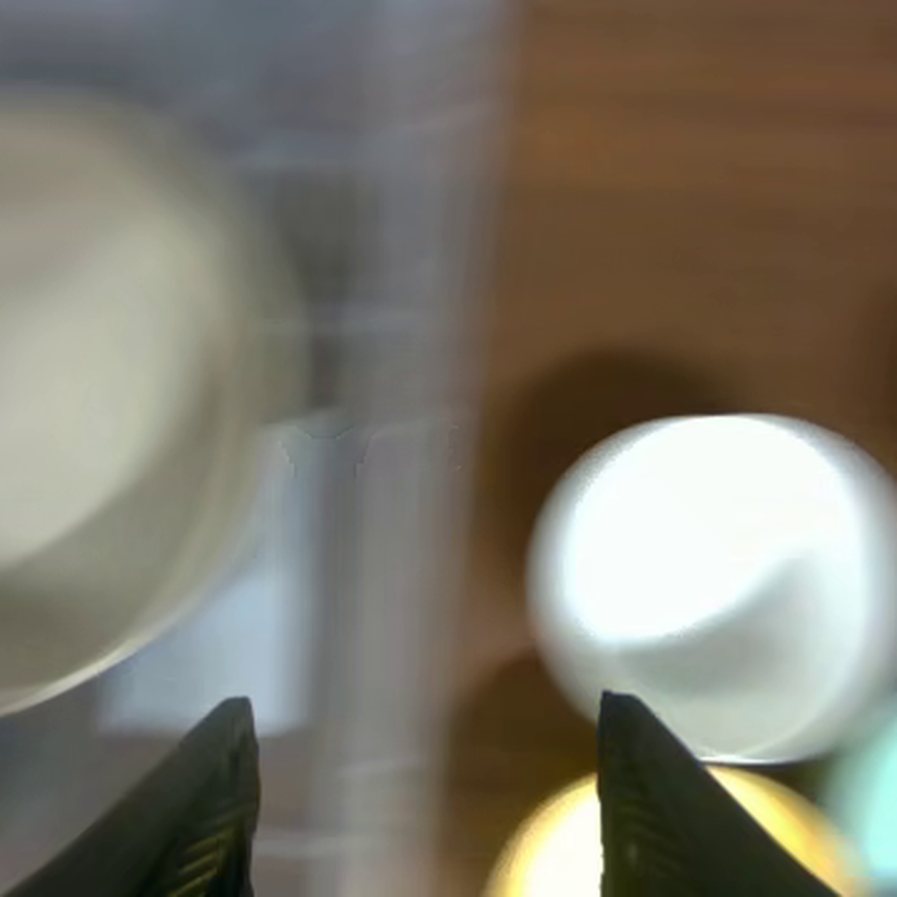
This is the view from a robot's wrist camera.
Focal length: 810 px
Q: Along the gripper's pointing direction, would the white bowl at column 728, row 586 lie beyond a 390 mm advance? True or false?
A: False.
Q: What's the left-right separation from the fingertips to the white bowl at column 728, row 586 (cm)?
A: Best guess: 12.7 cm right.
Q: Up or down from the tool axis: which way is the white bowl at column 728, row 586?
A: Go down.
